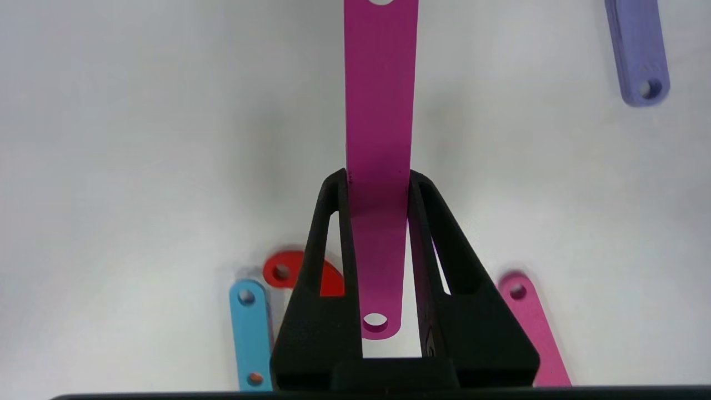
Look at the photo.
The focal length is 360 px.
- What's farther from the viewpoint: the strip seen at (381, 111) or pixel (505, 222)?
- Pixel (505, 222).
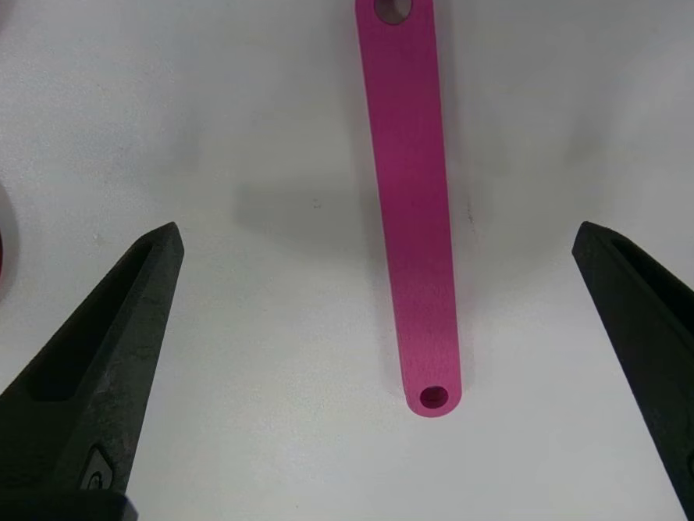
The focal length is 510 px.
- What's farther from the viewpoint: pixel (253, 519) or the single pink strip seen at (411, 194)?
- Pixel (253, 519).
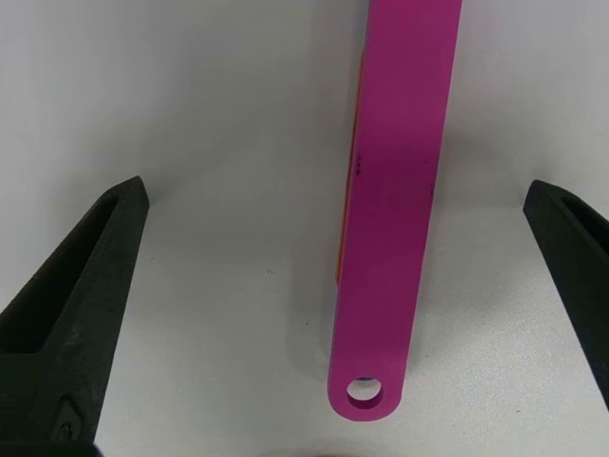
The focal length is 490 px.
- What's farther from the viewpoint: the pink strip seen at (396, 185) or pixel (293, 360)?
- Pixel (293, 360).
